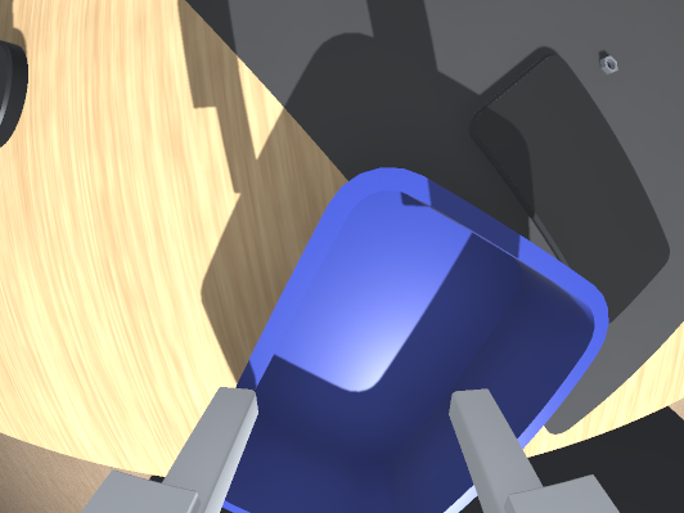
what's the real distance the bin at (400, 363) to the nut at (606, 66)
a) 21.0 cm
b) 40.1 cm
c) 76.7 cm
d) 11.0 cm
a
Which one is closer up, the phone at (574, 180) or the bin at (400, 363)?
a) the bin
b) the phone
b
Determine whether the nut at (606, 66) is positioned at a distance of less than 7 cm from the camera.
a) Yes
b) No
b
how far away is the spot at pixel (373, 359) from the phone at (574, 180)
a) 10.2 cm
b) 14.7 cm
c) 21.1 cm
b
how far away is the spot at pixel (673, 336) from the camera in this shot
a) 2.4 cm
b) 4.8 cm
c) 18.3 cm
d) 9.4 cm
c
How much is the distance from the spot at pixel (502, 19) to the spot at pixel (194, 151)?
a) 33.0 cm
b) 18.3 cm
b
